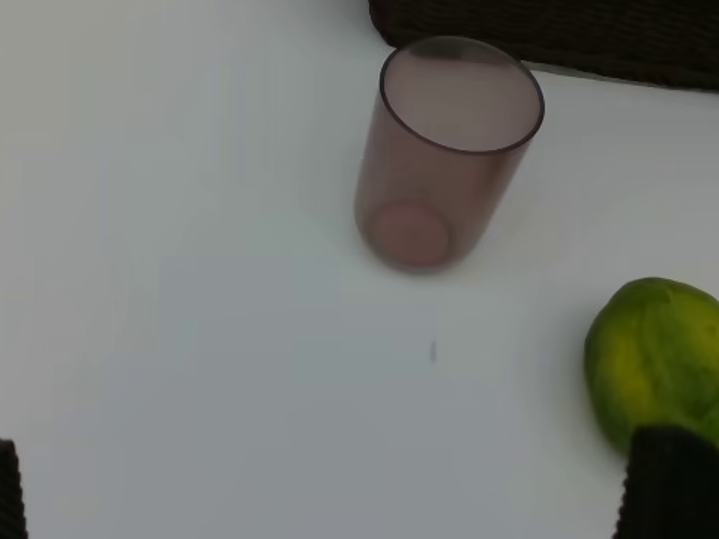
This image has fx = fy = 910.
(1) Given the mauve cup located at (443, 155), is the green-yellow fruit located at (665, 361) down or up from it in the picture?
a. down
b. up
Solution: a.
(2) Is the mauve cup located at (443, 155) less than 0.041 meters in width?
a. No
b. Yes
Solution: a.
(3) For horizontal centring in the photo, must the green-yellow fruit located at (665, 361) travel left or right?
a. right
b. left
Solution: b.
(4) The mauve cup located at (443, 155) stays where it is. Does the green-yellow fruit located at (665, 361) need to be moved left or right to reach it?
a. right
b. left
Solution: b.
